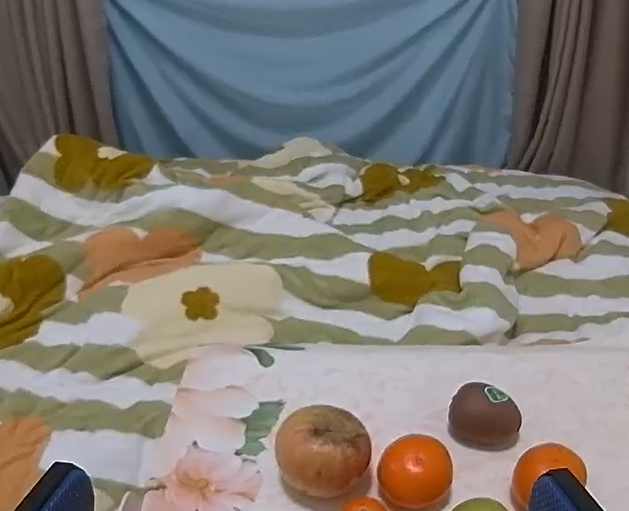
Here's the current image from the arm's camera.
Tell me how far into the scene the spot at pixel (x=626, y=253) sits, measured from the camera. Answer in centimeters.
About 100.3 centimeters

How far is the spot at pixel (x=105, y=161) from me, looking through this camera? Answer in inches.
About 44.0 inches

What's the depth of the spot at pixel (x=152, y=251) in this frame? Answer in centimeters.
About 98.0 centimeters

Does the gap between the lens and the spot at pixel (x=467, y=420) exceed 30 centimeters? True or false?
True

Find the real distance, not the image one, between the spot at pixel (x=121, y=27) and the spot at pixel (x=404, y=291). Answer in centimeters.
About 126.9 centimeters

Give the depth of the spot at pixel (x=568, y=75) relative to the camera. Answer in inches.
About 52.9 inches

